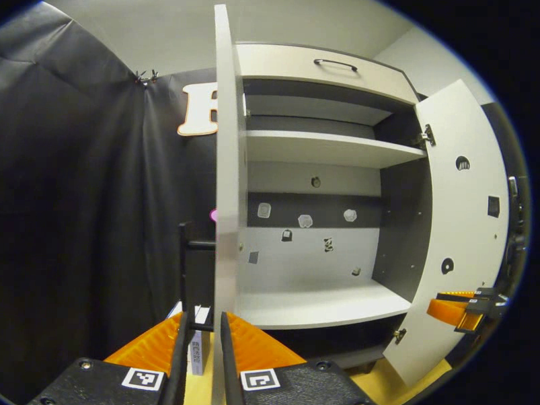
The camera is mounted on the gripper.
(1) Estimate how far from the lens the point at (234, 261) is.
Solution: I'd estimate 0.139m.
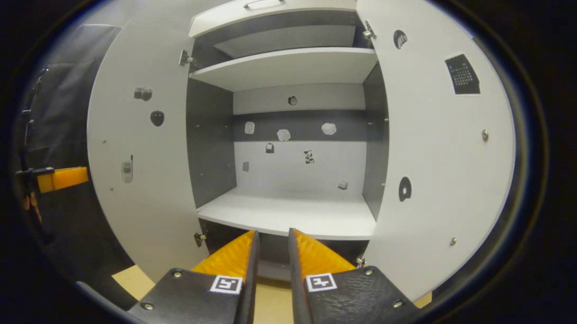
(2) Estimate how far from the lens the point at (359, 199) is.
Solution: I'd estimate 0.544m.
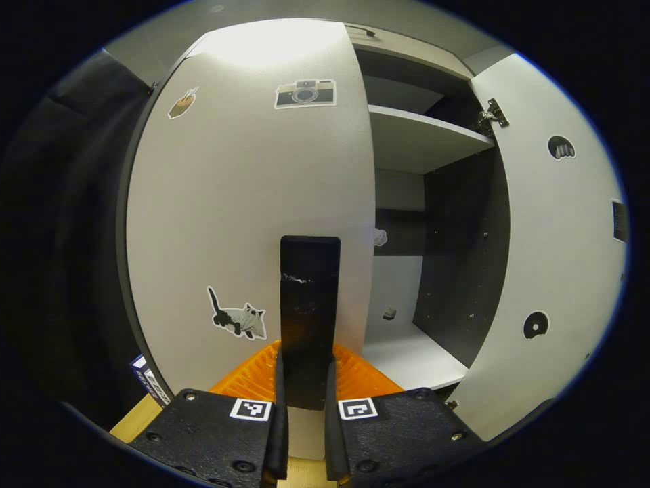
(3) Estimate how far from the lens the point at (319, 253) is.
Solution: I'd estimate 0.101m.
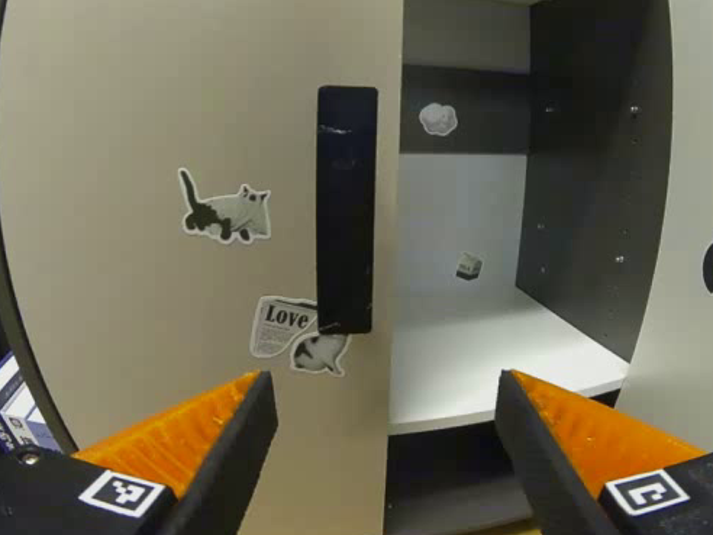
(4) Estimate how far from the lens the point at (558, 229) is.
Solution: I'd estimate 0.492m.
